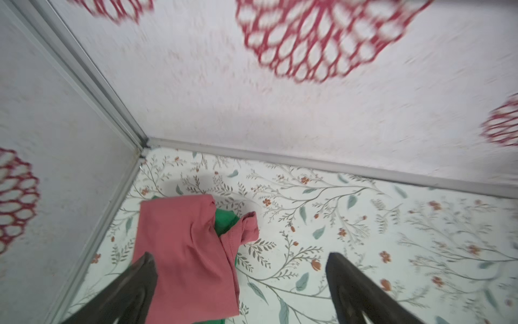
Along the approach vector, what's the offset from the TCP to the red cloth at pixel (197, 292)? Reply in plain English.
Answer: Close to 7.9 centimeters.
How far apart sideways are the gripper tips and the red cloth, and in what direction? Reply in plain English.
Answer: Should be 5.9 centimeters to the left.
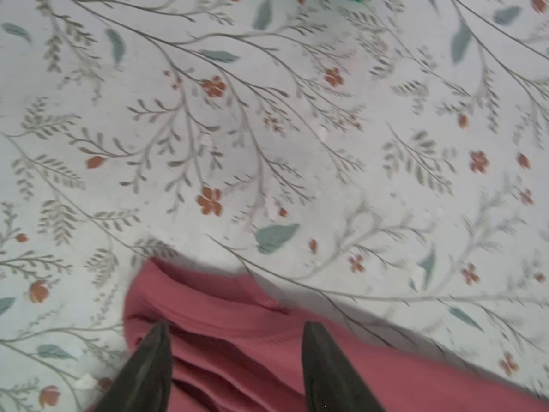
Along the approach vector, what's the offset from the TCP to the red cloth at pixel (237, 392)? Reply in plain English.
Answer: Close to 4.9 centimeters.
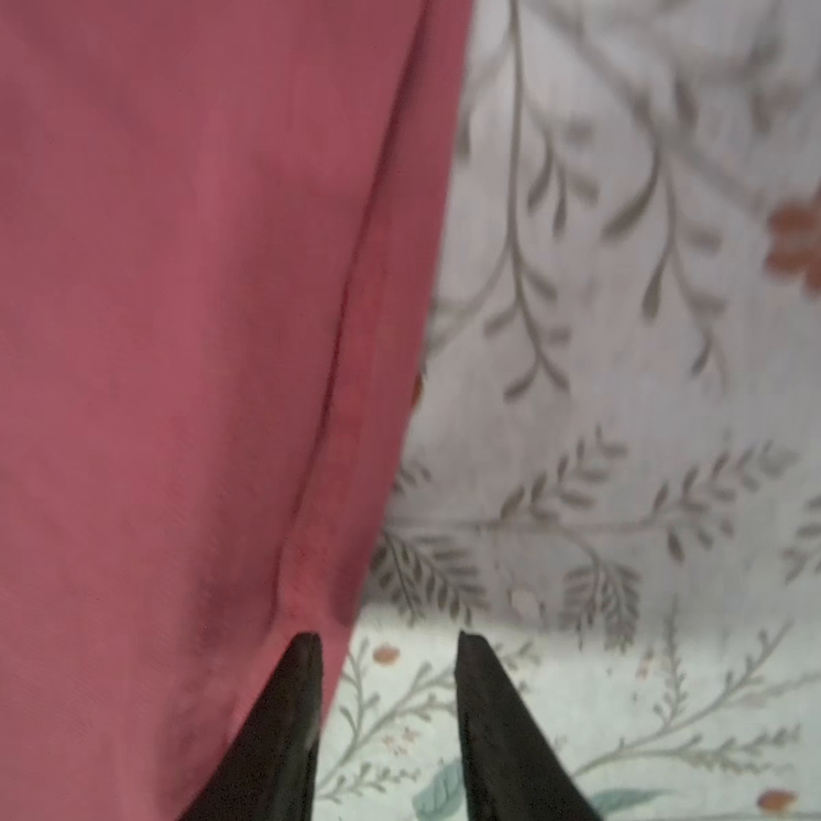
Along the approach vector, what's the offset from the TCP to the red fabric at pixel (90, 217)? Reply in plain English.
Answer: Close to 3.5 centimeters.
